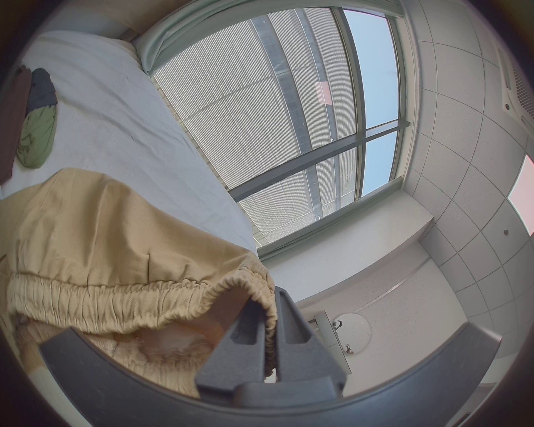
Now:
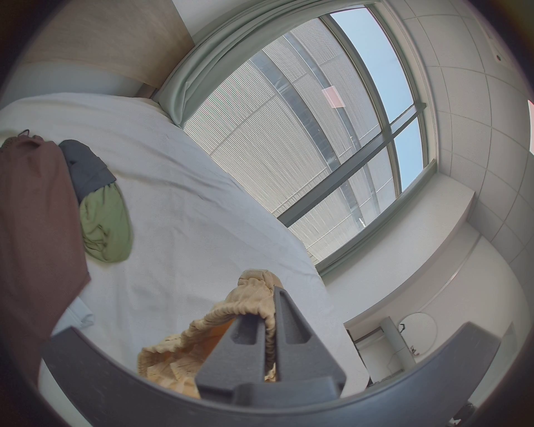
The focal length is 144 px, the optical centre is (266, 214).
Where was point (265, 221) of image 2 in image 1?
[207, 186]
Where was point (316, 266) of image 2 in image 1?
[263, 247]
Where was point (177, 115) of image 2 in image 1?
[148, 62]
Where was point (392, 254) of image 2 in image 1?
[337, 252]
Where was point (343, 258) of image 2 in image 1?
[290, 246]
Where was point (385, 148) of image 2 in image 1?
[354, 150]
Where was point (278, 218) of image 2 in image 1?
[230, 189]
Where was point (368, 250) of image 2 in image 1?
[315, 243]
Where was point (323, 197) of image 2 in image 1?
[278, 179]
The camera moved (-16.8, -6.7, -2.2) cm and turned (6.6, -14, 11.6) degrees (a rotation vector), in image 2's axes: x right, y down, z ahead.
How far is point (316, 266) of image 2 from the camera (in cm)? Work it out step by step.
Same point in image 1: (263, 247)
Lens distortion: small
With the camera's turn undone = (263, 247) rotated by (-6.6, 14, -11.6) degrees = (308, 263)
Parallax in x = 308 - 316 = -8 px, too small to triangulate
Estimated depth ~ 191.3 cm
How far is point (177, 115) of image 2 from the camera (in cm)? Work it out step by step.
Same point in image 1: (148, 62)
Lens distortion: too large to triangulate
Estimated depth ~ 74.7 cm
